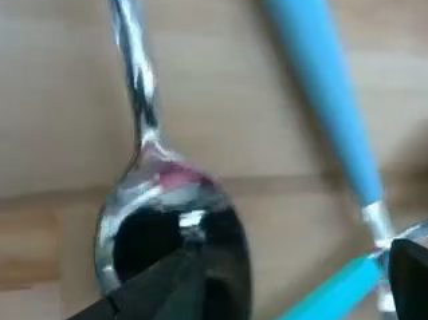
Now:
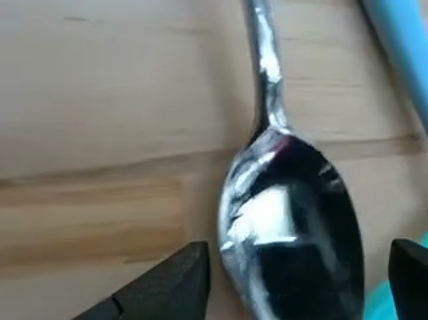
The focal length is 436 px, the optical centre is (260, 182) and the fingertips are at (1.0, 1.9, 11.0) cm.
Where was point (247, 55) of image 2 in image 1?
[122, 76]
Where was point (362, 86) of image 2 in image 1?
[272, 122]
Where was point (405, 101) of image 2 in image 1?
[322, 138]
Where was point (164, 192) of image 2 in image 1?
[39, 226]
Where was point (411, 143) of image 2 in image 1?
[325, 182]
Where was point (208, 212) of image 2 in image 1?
[86, 246]
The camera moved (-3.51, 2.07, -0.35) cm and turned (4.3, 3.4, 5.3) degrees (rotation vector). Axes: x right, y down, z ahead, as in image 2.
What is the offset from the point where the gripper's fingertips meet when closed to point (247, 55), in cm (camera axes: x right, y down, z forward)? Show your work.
In image 1: (122, 76)
Lens distortion: small
Without the rotation = (122, 76) rotated by (-4.3, -3.4, -5.3) degrees = (87, 123)
Shift in x = 87 - 247 = -160 px
Pixels from centre = 87 - 260 = -173 px
Depth = (focal length · move right - pixels from centre · move ahead) / shift = (436 · (-3.51) - (-173) · (-0.35)) / (-160) = (-1530.36 - 60.55) / (-160) = -1590.91 / (-160) = 9.9 cm
Right of the camera = (x - centre x) · depth / focal length = (247 - 260) · 9.9 / 436 = -0.3 cm
Down from the camera = (y - centre y) · depth / focal length = (55 - 182) · 9.9 / 436 = -2.9 cm
From the fingertips = (right, down, depth) - fingertips = (-0.3, -2.9, 9.9) - (1.0, 1.9, 11.0) = (-1.3, -4.8, -1.1) cm
Would the fingertips close on that exact spot? no
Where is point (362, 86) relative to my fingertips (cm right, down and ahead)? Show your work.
In image 1: (272, 122)
Lens distortion: small
Without the rotation = (272, 122) rotated by (-4.3, -3.4, -5.3) degrees = (242, 155)
Shift in x = 242 - 362 = -120 px
Pixels from centre = 242 - 260 = -18 px
Depth = (focal length · move right - pixels from centre · move ahead) / shift = (436 · (-3.51) - (-18) · (-0.35)) / (-120) = (-1530.36 - 6.3) / (-120) = -1536.66 / (-120) = 12.8 cm
Right of the camera = (x - centre x) · depth / focal length = (362 - 260) · 12.8 / 436 = 3.0 cm
Down from the camera = (y - centre y) · depth / focal length = (86 - 182) · 12.8 / 436 = -2.8 cm
From the fingertips = (right, down, depth) - fingertips = (3.0, -2.8, 12.8) - (1.0, 1.9, 11.0) = (2.0, -4.7, 1.8) cm
Would the fingertips close on that exact spot? no
